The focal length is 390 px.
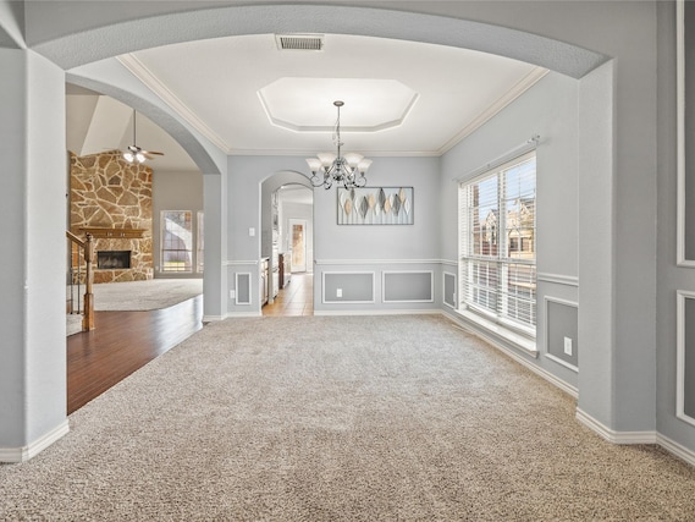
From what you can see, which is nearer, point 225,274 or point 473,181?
point 473,181

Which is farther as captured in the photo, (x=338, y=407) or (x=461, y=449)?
(x=338, y=407)

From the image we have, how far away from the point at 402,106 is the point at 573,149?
2.12m

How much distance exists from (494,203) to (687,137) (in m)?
2.25

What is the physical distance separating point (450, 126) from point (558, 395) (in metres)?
3.26

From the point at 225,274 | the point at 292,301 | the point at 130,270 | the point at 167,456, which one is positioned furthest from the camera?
the point at 130,270

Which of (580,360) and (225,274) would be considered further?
(225,274)

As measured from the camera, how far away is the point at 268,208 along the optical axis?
7.41 meters

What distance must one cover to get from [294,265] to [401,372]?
11748 mm

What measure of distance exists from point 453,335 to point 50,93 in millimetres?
4232

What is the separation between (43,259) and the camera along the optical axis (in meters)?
1.98

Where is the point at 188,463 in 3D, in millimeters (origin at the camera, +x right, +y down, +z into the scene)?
(-774, 986, 1858)

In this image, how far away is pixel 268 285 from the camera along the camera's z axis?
7.19 metres

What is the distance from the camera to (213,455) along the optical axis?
1941 mm

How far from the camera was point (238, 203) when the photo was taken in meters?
5.81

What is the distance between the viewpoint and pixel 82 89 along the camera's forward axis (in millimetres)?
6043

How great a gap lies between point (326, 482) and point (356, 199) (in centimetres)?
472

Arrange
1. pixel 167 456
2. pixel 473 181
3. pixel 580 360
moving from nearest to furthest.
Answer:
pixel 167 456 < pixel 580 360 < pixel 473 181

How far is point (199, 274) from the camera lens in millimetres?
11681

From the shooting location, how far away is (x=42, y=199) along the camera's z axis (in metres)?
1.96

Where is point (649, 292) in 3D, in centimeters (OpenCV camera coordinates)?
(163, 17, 215)

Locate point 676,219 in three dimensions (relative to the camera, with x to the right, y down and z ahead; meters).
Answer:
(1.69, -0.21, 2.05)

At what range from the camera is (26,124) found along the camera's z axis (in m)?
1.87
